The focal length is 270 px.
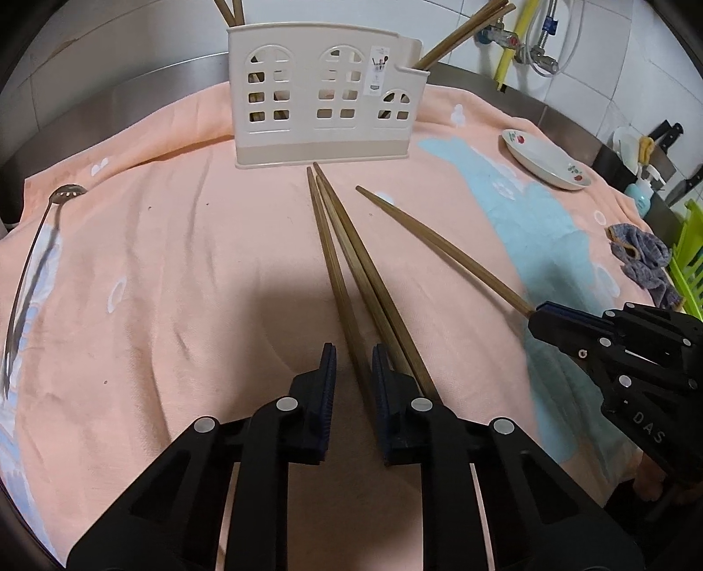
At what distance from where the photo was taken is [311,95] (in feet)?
0.630

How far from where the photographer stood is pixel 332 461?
0.100 m

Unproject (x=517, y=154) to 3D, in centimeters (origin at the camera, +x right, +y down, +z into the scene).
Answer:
(25.3, -20.2, 33.0)

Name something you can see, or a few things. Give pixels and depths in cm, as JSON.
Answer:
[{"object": "cream utensil holder", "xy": [325, 97], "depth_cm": 19.9}, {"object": "peach towel", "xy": [176, 264], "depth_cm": 15.1}]

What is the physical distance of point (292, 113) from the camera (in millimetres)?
203

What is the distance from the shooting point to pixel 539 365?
140 mm

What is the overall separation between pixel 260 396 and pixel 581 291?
0.894 feet

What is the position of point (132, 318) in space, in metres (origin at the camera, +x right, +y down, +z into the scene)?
(-0.134, 0.021, 0.122)

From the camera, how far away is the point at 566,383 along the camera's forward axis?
0.436 ft

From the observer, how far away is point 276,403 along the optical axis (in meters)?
0.077

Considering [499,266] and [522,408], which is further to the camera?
[499,266]

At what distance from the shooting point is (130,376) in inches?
4.02

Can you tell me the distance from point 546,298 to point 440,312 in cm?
10.5

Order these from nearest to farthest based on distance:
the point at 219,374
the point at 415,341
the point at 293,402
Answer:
1. the point at 293,402
2. the point at 219,374
3. the point at 415,341

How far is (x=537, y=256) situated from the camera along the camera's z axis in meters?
0.208

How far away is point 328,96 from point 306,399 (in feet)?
0.776

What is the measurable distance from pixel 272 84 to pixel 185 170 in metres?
0.125

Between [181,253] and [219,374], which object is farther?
[181,253]
